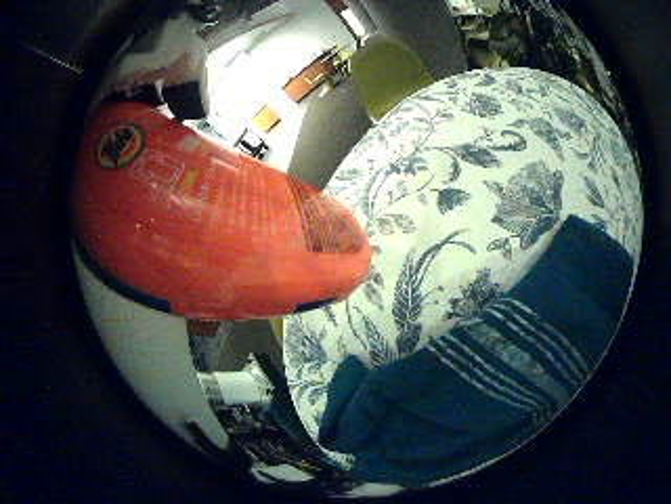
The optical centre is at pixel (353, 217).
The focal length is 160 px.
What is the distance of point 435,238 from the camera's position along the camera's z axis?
15.6 centimetres

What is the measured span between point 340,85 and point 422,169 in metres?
3.770

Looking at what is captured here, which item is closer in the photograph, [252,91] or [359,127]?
[359,127]

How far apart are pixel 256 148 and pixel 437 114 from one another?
13.100ft

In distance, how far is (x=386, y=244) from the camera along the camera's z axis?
18.2cm

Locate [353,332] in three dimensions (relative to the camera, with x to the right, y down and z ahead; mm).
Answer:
(-5, 141, 153)

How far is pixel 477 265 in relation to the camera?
123 mm

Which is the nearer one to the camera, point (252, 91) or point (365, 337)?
point (365, 337)

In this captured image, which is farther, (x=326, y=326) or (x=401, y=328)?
(x=326, y=326)

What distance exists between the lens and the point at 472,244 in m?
0.133

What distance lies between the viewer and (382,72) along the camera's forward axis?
2.130ft

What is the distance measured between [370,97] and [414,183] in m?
0.872

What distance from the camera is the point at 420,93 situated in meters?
0.278

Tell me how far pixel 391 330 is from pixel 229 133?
439.5 cm

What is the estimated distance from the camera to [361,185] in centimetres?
24.5

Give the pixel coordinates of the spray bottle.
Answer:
(210, 232)

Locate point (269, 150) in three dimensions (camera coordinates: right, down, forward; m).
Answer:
(-2.023, -1.392, 3.206)

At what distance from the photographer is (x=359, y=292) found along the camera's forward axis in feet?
0.570
